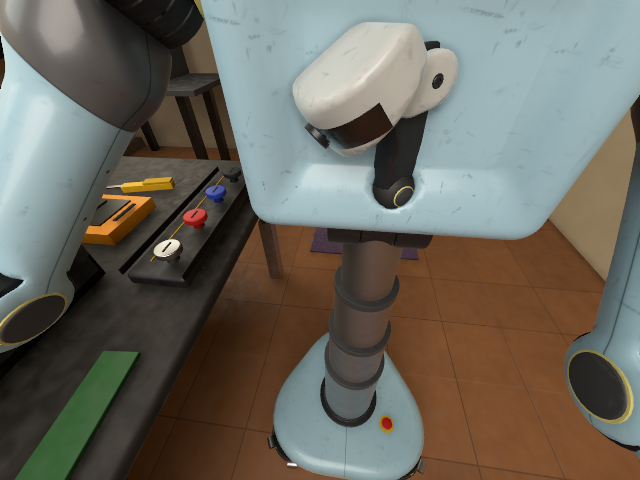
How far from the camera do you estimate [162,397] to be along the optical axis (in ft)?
1.640

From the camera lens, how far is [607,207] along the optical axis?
1580 mm

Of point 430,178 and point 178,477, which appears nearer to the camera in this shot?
point 430,178

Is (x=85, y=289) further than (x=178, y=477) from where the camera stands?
No

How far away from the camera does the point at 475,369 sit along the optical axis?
1197 mm

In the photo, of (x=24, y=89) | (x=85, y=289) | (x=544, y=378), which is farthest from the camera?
(x=544, y=378)

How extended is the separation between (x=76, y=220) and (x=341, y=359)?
53.4 centimetres

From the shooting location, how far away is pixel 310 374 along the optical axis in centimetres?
94.8

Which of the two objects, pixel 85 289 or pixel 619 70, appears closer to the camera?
pixel 619 70

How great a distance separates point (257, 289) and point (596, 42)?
1.577 metres

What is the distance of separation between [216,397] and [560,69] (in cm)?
140.3

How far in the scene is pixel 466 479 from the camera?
36.08 inches

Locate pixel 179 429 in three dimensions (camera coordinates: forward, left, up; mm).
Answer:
(1043, 577, -779)

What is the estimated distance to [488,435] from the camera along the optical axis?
1010 mm

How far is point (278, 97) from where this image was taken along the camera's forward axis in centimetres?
20.3

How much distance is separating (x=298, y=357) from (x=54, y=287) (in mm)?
1135

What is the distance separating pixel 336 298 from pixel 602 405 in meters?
0.348

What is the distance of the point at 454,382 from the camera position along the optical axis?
115.6 cm

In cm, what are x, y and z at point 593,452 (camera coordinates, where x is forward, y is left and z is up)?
(96.6, -104.1, -80.9)

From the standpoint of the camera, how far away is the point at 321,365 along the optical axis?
0.972 m

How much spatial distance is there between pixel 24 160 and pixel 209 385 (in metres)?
1.236

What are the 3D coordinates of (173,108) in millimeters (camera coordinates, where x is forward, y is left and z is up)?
(2993, 1728, 1551)

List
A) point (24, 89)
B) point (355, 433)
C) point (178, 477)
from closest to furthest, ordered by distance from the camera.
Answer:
point (24, 89) < point (355, 433) < point (178, 477)
